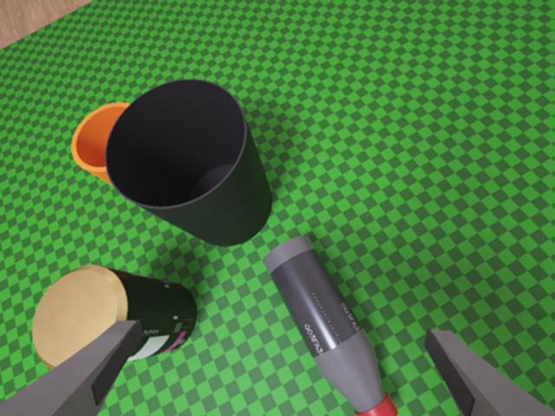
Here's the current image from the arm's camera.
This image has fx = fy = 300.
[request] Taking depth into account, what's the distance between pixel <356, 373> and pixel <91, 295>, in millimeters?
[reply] Around 193 mm
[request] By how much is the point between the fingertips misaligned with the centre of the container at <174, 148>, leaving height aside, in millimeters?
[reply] Around 150 mm
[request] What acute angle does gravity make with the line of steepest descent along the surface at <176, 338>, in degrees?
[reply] Around 0°
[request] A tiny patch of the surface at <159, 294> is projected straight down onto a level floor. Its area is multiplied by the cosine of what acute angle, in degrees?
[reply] Around 90°
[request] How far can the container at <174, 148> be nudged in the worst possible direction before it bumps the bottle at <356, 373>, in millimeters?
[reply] Around 33 mm
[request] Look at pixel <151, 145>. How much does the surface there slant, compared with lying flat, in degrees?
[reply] Around 89°
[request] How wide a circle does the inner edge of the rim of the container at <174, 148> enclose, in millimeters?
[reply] Around 103 mm
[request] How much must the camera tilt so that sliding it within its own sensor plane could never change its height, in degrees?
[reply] Around 21°
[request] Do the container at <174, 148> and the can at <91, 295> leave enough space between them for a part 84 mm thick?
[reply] No
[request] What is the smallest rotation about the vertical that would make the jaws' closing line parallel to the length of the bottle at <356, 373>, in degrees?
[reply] Around 60°
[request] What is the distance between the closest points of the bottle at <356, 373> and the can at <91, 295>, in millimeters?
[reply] Around 79 mm
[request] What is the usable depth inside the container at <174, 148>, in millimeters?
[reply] Around 130 mm
